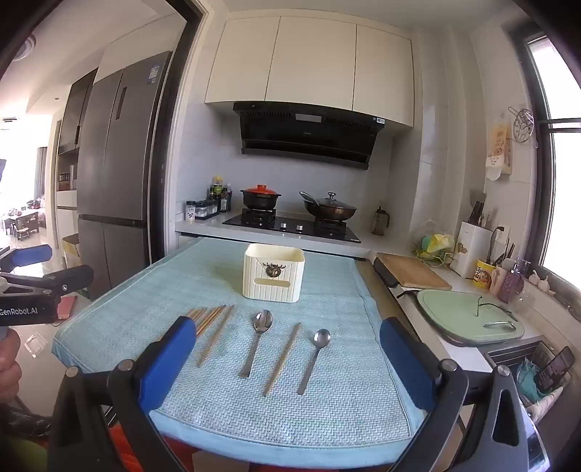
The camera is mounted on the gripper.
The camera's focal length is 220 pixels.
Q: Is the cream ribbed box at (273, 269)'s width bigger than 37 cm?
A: no
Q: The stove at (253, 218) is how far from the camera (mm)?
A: around 1295 mm
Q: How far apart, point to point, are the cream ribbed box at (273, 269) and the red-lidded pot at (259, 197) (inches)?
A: around 30.7 in
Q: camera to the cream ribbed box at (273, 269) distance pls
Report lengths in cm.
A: around 57.8 cm
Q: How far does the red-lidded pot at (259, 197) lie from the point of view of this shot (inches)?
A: around 49.5 in
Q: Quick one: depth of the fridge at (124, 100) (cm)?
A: around 85.6 cm
